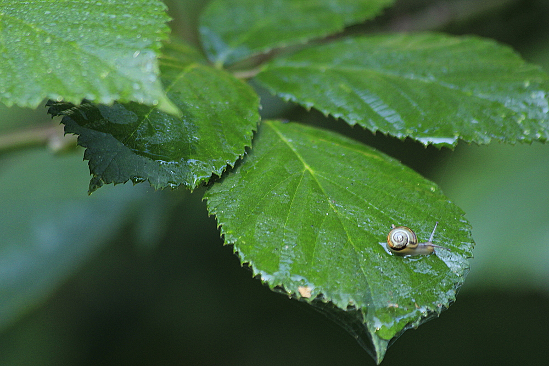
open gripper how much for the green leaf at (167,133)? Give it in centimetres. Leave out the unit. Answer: 4.4
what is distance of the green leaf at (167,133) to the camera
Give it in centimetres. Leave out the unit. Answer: 14.8
